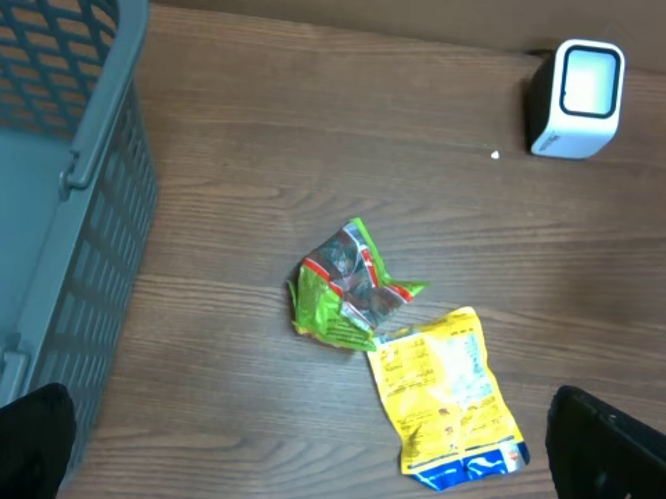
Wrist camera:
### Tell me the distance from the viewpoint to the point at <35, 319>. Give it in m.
About 0.217 m

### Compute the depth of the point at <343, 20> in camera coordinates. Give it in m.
About 0.622 m

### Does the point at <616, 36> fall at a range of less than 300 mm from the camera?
No

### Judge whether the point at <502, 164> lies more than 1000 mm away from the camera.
No

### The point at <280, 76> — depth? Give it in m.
About 0.595 m

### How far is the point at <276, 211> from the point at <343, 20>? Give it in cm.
About 29.5 cm

